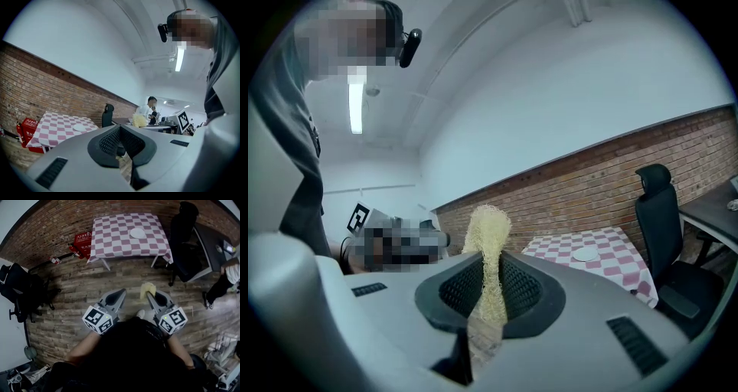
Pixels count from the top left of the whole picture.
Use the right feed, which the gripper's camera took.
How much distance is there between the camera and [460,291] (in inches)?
2.56

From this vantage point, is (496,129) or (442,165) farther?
(442,165)

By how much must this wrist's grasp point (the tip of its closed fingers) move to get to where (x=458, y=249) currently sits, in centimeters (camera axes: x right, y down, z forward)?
(-65.2, 107.1, 205.4)

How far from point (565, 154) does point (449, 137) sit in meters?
1.682

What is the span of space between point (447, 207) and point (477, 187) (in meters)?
1.140

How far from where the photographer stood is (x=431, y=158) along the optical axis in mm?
2216

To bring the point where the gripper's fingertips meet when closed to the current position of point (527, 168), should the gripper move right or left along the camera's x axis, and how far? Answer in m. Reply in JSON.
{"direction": "right", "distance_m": 0.326}

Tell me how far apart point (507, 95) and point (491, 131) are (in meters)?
0.447

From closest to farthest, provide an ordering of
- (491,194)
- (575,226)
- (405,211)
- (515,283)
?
1. (515,283)
2. (575,226)
3. (491,194)
4. (405,211)

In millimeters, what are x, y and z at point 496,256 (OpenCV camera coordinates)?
(4, 53, 93)

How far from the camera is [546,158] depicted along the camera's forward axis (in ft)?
2.910

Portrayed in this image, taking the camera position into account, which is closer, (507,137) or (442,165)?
(507,137)

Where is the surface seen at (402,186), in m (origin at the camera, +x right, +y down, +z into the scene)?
(-2.063, -0.164, 2.291)

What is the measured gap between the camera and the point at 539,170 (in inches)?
41.95

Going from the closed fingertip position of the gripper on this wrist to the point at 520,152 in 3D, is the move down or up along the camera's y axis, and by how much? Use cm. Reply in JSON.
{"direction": "up", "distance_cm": 44.0}

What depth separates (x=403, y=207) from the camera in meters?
2.216

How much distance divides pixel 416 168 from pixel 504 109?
8.507 feet

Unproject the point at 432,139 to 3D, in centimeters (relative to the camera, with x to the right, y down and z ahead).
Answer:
(-121.5, -114.6, 211.9)

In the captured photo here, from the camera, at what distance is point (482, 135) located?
50.60 inches

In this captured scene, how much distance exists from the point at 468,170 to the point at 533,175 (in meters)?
0.838

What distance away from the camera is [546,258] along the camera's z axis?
27.00 inches

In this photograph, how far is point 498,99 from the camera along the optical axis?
108.2cm

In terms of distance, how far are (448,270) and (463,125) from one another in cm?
179.1

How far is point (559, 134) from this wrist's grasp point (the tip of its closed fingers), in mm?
1022

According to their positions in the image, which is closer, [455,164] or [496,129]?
[496,129]

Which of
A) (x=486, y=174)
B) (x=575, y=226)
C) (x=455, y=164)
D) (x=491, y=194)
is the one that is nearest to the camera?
(x=575, y=226)

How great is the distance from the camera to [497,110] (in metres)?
1.112
